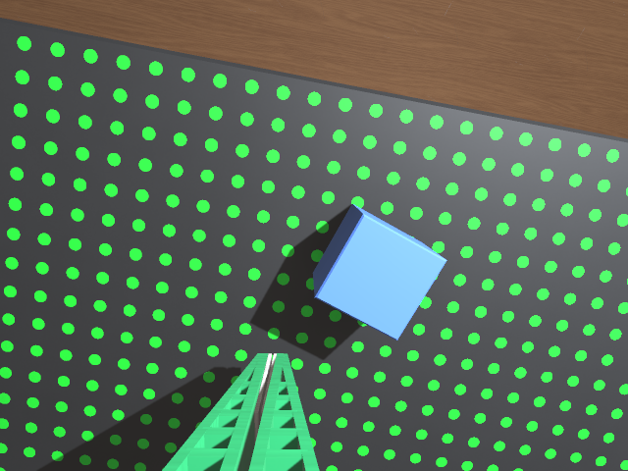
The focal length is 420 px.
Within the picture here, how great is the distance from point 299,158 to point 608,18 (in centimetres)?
115.1

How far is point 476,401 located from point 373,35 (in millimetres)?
938

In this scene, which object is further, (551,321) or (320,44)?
(320,44)

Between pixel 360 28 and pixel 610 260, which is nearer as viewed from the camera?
pixel 610 260

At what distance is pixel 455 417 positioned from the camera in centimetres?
21.6

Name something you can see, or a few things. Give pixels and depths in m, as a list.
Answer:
- block (375, 272): 0.162 m

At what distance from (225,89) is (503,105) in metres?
0.993

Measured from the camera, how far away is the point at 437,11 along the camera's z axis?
0.969 meters

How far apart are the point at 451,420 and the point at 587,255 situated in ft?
0.346

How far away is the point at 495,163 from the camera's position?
0.194 metres

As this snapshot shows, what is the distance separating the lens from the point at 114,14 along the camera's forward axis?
37.58 inches

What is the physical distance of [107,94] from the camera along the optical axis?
184 mm

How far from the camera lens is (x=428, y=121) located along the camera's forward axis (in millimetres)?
190

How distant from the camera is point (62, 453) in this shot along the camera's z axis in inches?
8.46

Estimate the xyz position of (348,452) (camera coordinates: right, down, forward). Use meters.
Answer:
(0.018, 0.113, 0.219)

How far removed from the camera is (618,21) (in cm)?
98.2

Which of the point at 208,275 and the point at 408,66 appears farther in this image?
the point at 408,66

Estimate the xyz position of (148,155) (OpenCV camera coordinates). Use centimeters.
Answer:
(-7.4, -3.6, 18.9)
